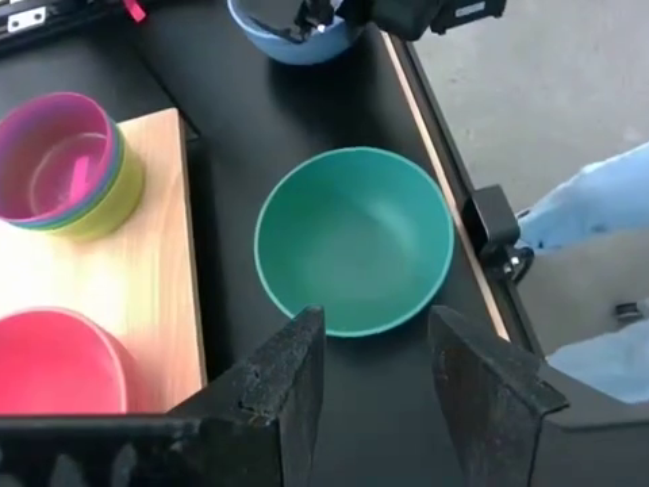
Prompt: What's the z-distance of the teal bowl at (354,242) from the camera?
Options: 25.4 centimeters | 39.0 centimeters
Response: 39.0 centimeters

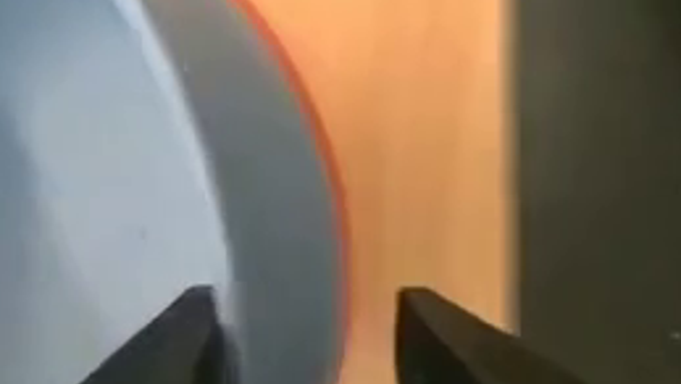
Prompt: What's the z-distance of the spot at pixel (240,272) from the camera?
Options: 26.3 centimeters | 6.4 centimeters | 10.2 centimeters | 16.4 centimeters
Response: 10.2 centimeters

